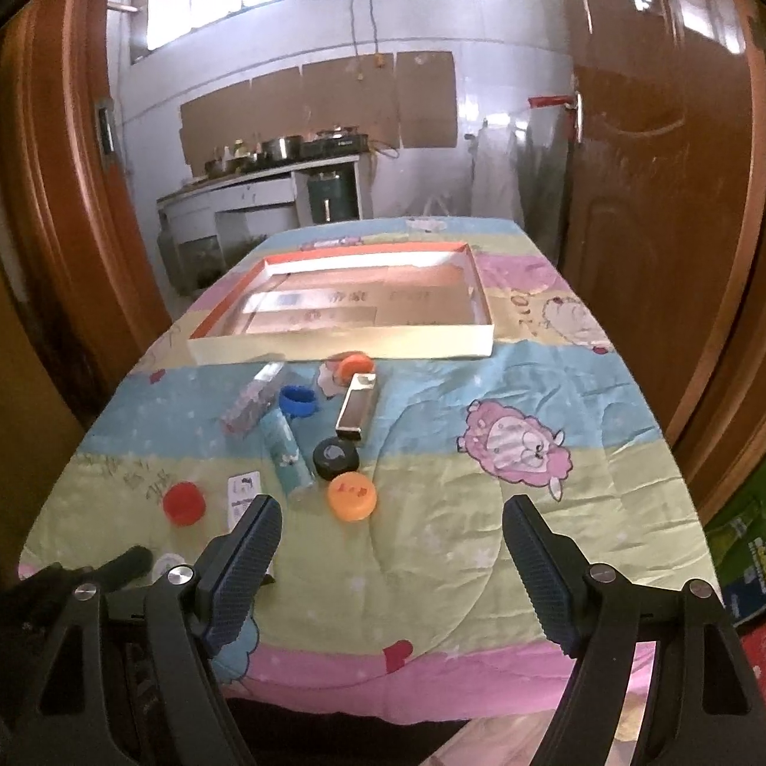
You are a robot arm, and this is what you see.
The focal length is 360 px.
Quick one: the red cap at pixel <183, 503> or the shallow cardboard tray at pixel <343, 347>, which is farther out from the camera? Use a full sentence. Of the shallow cardboard tray at pixel <343, 347> and the red cap at pixel <183, 503>, the camera is farther from the shallow cardboard tray.
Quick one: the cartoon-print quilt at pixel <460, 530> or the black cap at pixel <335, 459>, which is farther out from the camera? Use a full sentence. Of the black cap at pixel <335, 459> and the cartoon-print quilt at pixel <460, 530>, the camera is farther from the black cap.
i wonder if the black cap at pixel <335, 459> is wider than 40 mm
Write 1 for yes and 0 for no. 0
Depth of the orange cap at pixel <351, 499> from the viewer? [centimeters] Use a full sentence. Along the camera's viewing axis, the orange cap at pixel <351, 499> is 20.7 cm out.
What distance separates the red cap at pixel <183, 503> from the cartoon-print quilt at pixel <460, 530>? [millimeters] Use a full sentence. Between the red cap at pixel <183, 503> and the cartoon-print quilt at pixel <460, 530>, the distance is 181 mm.
